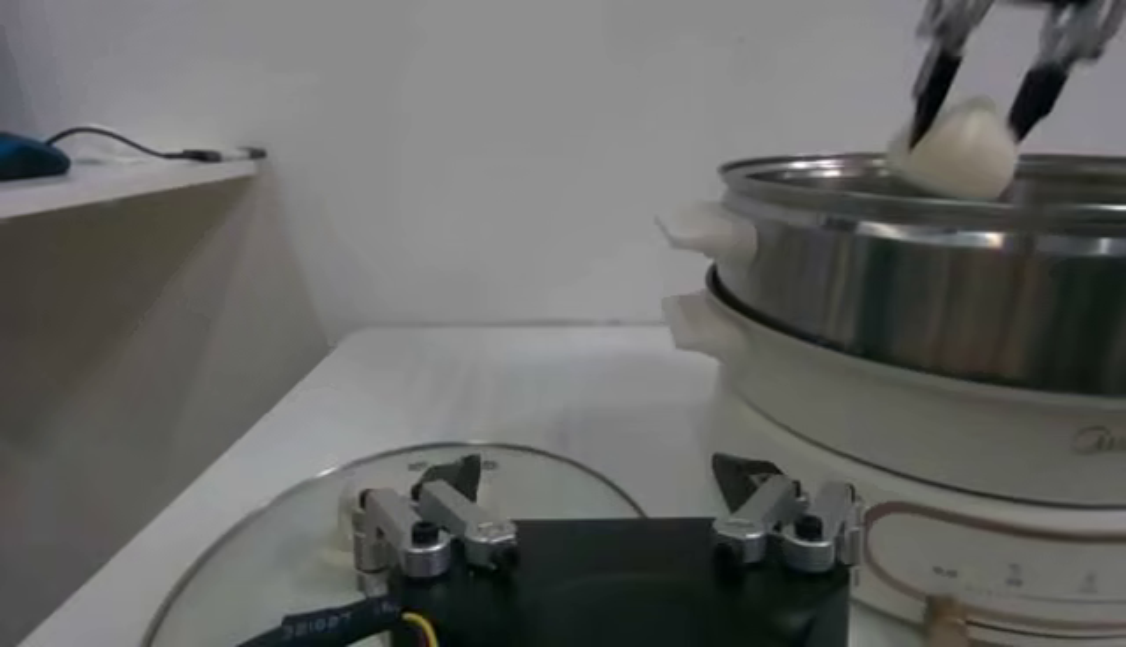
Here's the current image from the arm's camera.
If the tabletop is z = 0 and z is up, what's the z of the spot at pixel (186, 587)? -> Its height is 0 mm.
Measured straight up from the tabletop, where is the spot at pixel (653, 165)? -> It's 191 mm up.
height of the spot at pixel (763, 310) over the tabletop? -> Its height is 157 mm.
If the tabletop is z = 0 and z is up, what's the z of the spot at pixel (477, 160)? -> It's 200 mm up.
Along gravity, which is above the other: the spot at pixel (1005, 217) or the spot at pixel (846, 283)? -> The spot at pixel (1005, 217) is higher.
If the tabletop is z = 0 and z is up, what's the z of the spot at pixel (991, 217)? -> Its height is 219 mm.
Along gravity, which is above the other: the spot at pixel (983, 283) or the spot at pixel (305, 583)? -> It's the spot at pixel (983, 283).
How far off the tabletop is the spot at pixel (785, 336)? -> It's 150 mm up.
